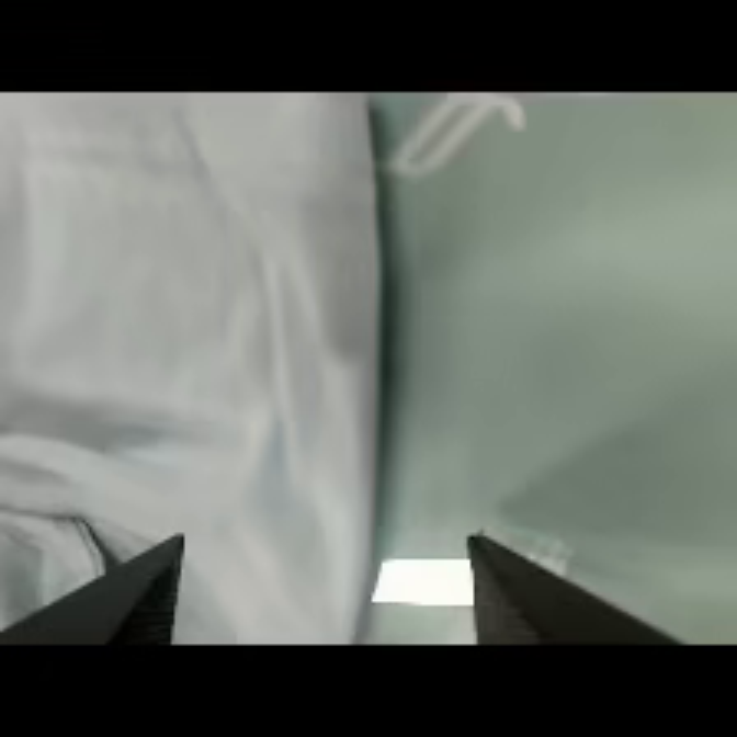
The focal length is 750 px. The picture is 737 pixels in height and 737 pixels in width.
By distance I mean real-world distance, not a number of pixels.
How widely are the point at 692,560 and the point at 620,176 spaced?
78mm

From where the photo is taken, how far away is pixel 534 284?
14.4 centimetres

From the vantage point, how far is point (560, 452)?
0.520 feet

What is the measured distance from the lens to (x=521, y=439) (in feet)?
0.535

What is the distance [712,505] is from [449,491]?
0.191ft

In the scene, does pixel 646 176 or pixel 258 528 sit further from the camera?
pixel 258 528

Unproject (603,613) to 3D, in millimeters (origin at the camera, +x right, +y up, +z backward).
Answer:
(54, -39, -144)

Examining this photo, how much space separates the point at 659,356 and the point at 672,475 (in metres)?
0.025

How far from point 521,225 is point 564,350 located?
0.085 feet

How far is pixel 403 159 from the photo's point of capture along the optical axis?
14.8 cm

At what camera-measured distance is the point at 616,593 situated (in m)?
0.167

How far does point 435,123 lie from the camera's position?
141mm

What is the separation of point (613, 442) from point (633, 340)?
2.3 centimetres

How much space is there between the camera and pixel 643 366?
139mm

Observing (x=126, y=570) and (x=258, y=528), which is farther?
(x=258, y=528)

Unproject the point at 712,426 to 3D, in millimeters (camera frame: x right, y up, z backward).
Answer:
(71, -3, -137)

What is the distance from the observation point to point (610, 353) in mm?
142

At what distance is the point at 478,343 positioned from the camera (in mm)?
158

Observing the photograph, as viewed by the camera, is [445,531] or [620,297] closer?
[620,297]

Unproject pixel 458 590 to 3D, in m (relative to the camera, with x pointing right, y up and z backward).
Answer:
(0.036, -0.047, -0.197)
